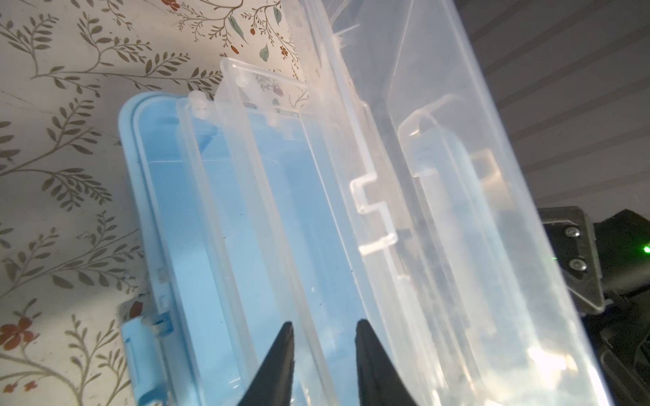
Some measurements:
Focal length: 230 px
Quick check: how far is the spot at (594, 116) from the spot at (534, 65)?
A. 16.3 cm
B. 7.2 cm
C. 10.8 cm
C

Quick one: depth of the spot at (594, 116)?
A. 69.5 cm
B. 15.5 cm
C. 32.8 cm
C

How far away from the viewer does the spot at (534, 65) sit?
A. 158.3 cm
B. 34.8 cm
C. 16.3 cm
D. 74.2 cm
B

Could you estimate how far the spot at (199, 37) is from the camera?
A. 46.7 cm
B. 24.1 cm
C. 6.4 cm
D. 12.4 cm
B

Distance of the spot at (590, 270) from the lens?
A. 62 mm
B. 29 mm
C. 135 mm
C

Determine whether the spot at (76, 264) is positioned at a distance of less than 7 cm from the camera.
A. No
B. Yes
A

